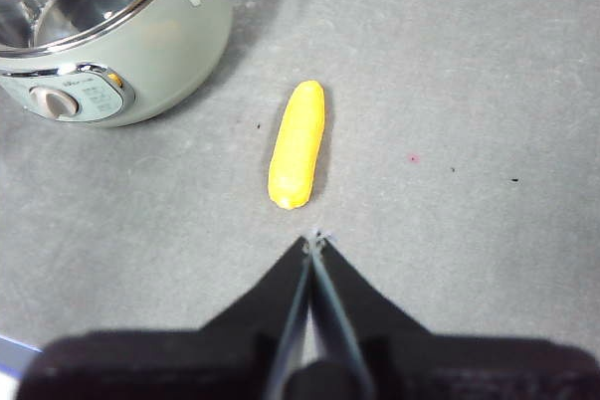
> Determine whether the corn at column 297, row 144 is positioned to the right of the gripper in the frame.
No.
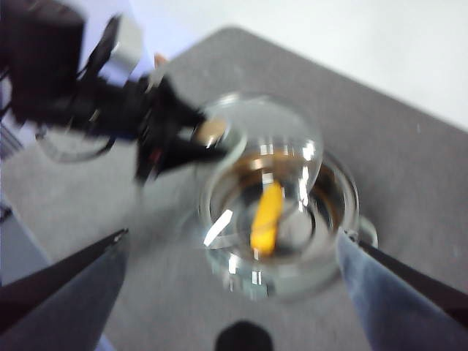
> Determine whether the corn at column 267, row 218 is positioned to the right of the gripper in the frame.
Yes.
